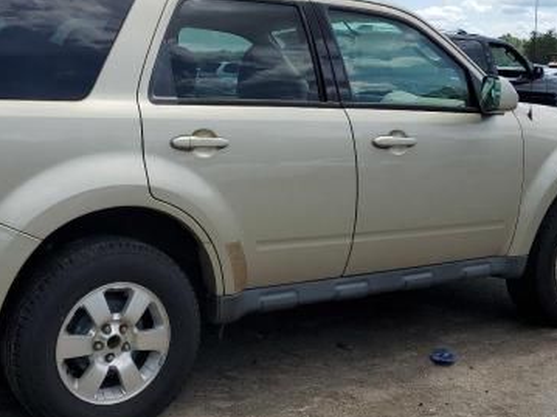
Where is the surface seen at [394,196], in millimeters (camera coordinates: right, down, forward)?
(548, -59, 4142)

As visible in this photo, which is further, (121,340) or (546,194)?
(546,194)

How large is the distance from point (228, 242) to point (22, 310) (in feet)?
3.01

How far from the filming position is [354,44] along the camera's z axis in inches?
164

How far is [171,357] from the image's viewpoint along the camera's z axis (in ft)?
11.5

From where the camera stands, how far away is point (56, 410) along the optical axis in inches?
127

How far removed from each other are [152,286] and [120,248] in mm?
205

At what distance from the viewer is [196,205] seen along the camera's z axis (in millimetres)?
3453

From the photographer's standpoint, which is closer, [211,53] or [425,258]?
[211,53]

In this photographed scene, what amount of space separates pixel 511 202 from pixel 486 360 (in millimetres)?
841

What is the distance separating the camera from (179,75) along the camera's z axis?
11.6ft

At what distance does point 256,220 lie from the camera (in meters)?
3.67

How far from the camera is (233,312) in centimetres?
371

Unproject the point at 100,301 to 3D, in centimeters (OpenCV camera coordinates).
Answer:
(-69, 36, 326)

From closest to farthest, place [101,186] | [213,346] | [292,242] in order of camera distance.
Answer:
1. [101,186]
2. [292,242]
3. [213,346]

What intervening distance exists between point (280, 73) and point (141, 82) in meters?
0.75

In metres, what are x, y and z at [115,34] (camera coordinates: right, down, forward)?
(-0.65, -0.69, 3.38)

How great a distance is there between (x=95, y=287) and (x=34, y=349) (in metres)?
0.32

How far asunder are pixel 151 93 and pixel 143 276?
74 cm

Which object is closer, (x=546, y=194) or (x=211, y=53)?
(x=211, y=53)

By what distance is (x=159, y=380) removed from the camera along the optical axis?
3.48 metres

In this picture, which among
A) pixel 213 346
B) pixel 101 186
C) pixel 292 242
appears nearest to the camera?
pixel 101 186

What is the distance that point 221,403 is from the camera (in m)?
3.86
